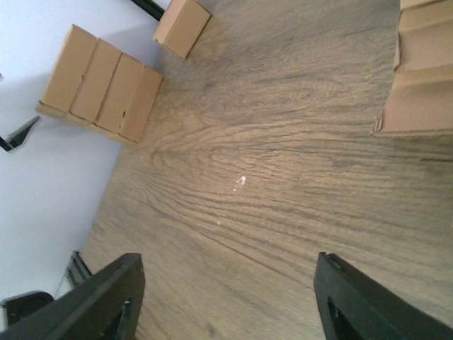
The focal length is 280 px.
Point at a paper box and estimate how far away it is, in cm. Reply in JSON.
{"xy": [101, 90], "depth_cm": 60.1}
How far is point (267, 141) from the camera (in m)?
0.34
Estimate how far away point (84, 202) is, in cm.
75.2
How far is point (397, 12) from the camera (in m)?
0.27
